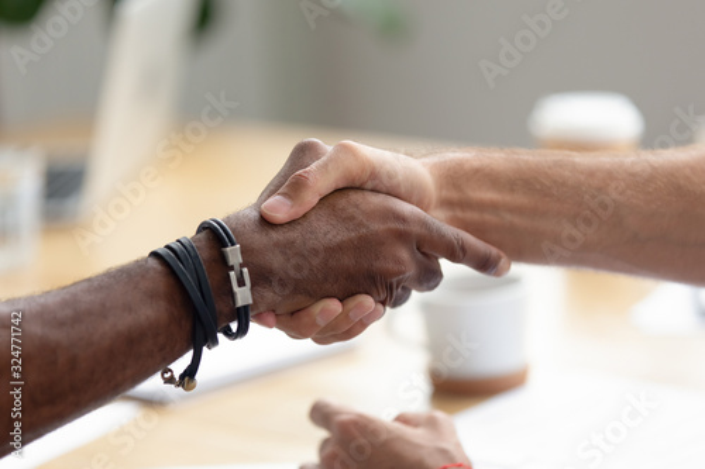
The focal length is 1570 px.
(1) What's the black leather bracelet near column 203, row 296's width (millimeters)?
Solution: 70 mm
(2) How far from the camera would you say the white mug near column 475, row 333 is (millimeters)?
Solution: 1183 mm
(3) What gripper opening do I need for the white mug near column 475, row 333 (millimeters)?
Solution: 92 mm
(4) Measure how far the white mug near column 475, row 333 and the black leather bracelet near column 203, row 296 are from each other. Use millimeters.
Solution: 268 mm
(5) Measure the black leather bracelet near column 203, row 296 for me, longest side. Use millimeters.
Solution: 108 mm
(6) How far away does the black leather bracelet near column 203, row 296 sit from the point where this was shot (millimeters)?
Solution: 994 mm
